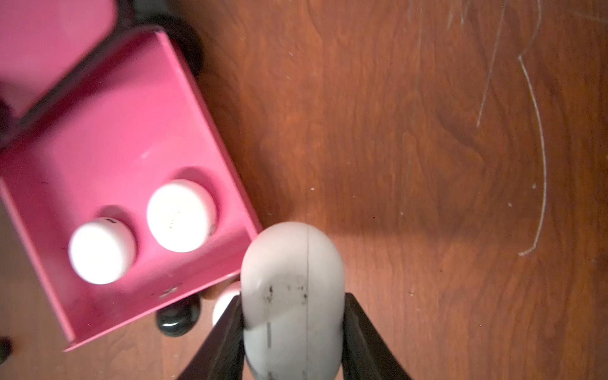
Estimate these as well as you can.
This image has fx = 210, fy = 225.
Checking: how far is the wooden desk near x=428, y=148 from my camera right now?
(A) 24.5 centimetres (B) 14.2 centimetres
B
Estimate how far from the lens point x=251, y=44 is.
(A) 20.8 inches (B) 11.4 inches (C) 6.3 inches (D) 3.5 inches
C
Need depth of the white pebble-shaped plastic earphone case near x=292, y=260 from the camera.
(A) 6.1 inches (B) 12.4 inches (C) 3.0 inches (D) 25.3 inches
C
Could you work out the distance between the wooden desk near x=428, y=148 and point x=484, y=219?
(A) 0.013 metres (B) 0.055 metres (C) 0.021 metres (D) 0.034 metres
B
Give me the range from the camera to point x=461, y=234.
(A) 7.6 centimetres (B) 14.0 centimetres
B
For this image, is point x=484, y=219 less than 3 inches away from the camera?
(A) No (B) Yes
A
